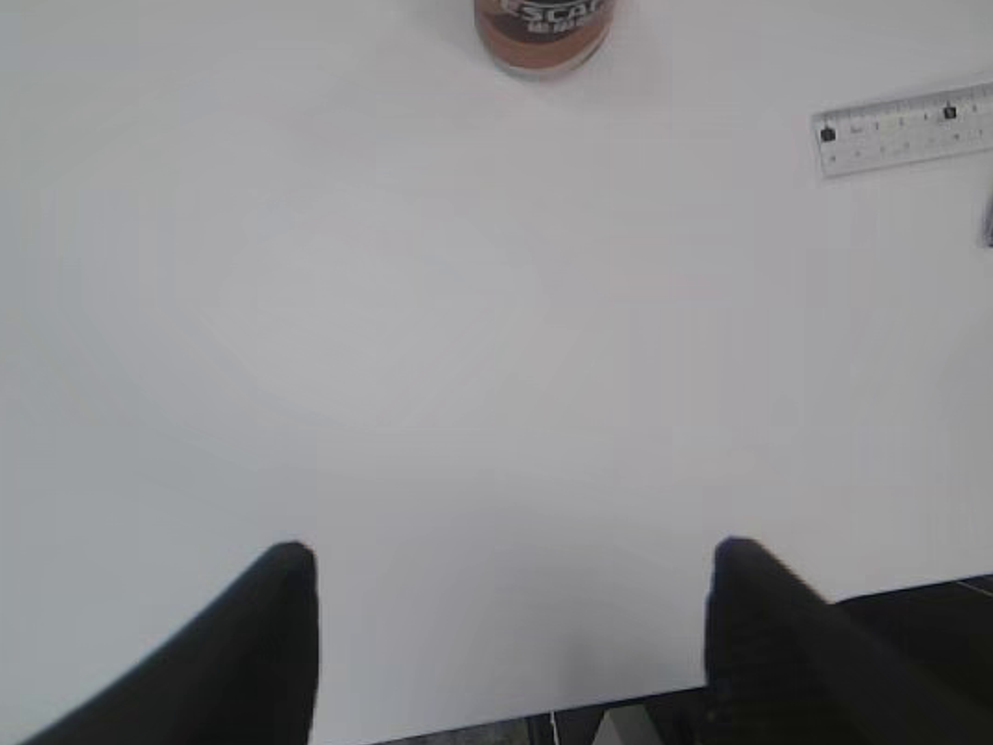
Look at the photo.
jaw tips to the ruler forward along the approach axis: 299 mm
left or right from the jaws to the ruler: right
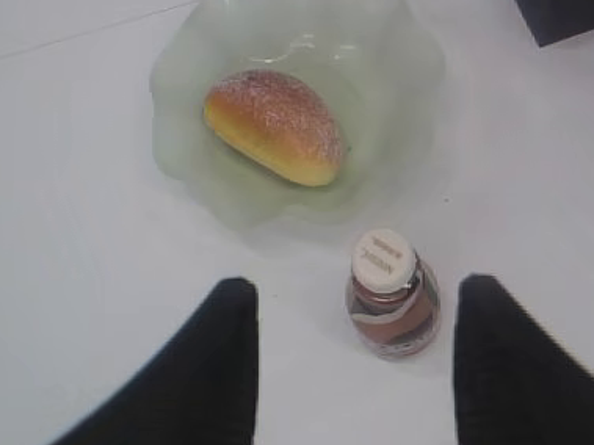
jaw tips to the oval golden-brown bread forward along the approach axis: 407 mm
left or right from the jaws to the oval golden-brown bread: left
